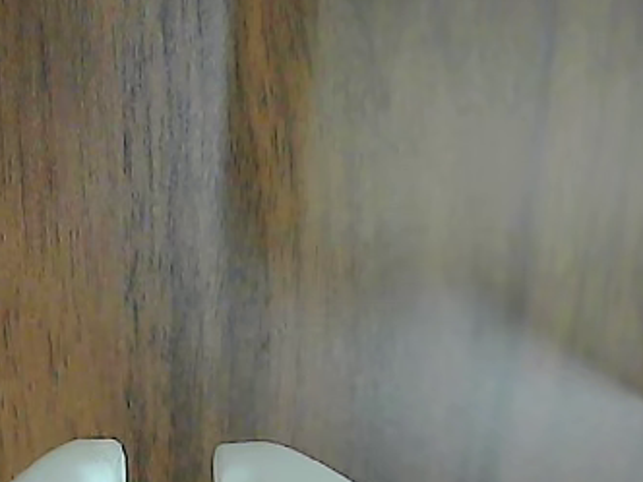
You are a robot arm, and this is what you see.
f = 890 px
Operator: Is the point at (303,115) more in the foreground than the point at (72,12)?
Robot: No.
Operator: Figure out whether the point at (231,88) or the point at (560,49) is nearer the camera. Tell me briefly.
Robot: Going with the point at (231,88).
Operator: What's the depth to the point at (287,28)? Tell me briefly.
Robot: I'd say 12.4 centimeters.
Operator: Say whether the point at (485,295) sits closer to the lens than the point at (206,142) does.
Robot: No.
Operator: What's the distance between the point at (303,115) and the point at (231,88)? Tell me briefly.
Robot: Around 1.5 centimeters.
